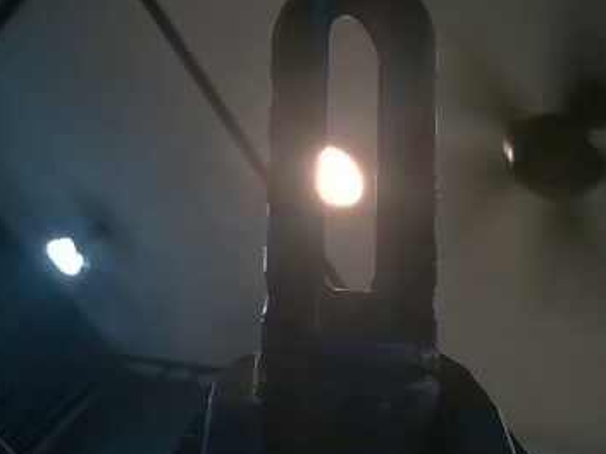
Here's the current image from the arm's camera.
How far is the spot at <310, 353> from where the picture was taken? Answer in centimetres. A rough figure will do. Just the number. 8
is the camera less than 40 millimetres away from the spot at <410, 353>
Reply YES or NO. NO.
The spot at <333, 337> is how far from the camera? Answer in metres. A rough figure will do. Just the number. 0.08
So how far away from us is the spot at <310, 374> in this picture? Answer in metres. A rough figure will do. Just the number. 0.08
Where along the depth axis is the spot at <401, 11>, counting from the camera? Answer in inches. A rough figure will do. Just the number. 3
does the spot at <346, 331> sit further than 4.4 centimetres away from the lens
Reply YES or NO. YES.
